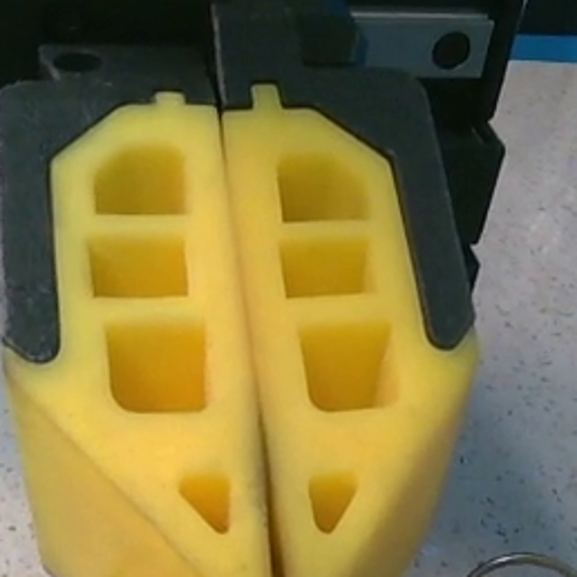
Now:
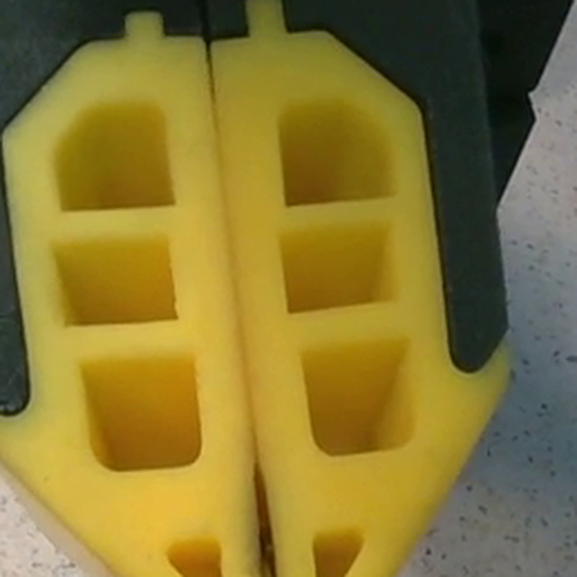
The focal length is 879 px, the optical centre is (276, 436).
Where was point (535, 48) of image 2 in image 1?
moved
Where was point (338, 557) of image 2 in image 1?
moved
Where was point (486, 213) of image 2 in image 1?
moved
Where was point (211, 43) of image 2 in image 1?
moved
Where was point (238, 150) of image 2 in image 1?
moved
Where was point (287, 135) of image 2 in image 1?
moved
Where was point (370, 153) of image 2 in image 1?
moved
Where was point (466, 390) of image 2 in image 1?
moved
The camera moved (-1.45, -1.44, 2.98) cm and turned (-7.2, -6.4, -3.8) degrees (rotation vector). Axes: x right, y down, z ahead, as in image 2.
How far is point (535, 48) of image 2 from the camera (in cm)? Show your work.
Same point in image 1: it moved, so can't triangulate
Estimated depth ≈ 12.3 cm
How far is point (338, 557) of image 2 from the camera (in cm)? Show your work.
Same point in image 1: it moved, so can't triangulate
Estimated depth ≈ 8.4 cm
